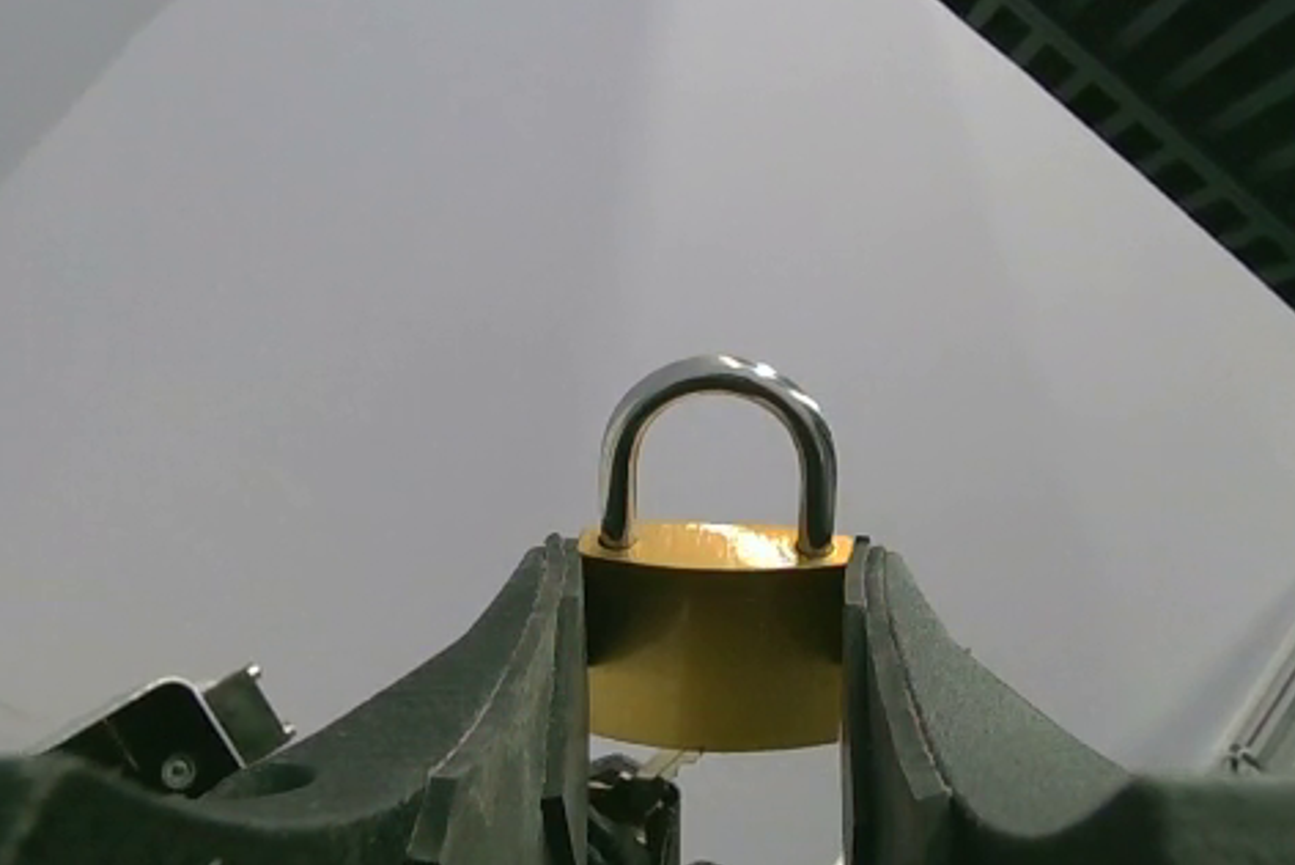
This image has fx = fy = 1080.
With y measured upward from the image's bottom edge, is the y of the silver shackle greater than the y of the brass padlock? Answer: Yes.
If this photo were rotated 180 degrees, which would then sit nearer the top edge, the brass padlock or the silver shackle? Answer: The brass padlock.
